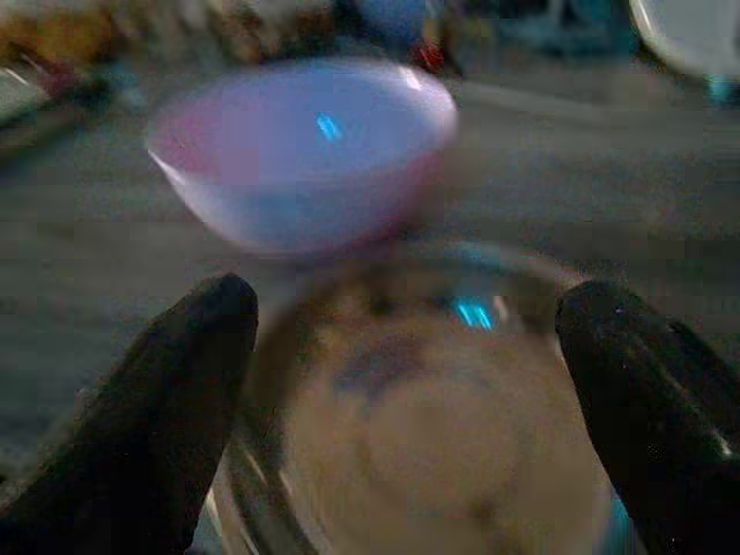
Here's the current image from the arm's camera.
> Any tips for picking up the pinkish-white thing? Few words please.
Grip gently by the rim, keep level.
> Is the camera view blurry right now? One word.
Yes
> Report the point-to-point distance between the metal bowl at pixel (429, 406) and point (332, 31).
approx. 45.0 cm
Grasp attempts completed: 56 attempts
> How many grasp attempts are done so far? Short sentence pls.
56 grasp attempts are completed.
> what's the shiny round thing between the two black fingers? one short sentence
It's a shiny metal bowl.
